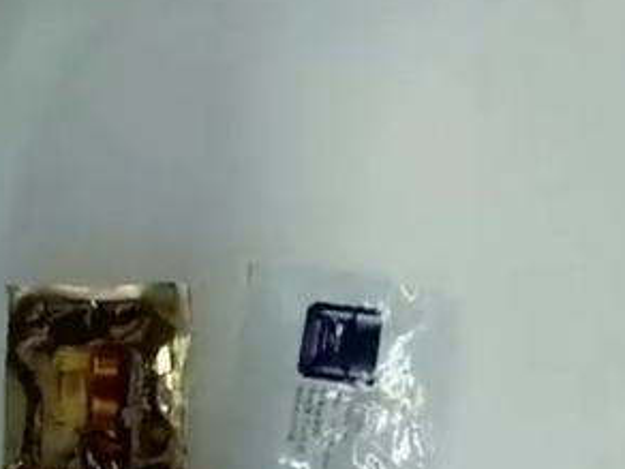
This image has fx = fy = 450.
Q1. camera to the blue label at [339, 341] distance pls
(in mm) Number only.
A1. 128

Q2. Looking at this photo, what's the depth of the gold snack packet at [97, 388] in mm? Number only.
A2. 117

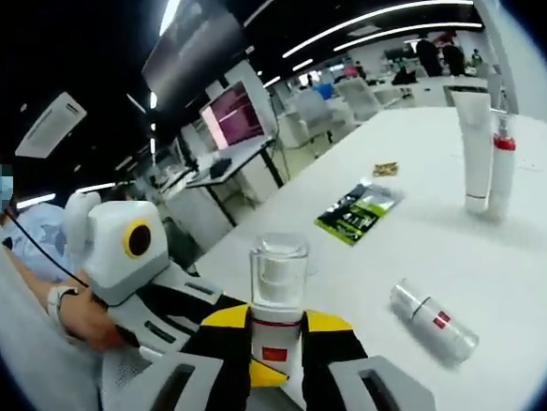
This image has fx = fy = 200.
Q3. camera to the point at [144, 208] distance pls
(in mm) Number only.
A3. 119

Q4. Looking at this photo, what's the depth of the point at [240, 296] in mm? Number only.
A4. 310

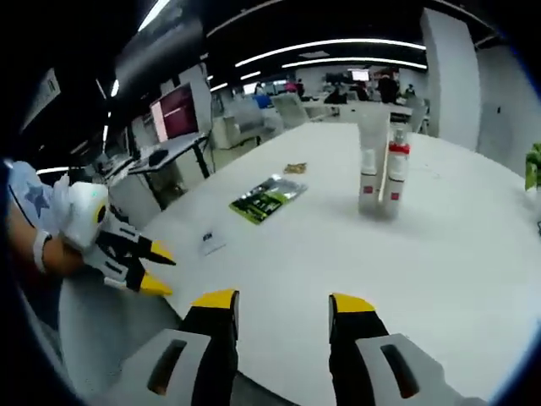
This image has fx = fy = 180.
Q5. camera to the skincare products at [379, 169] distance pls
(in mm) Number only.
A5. 269

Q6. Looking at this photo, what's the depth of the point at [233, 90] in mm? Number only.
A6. 4189

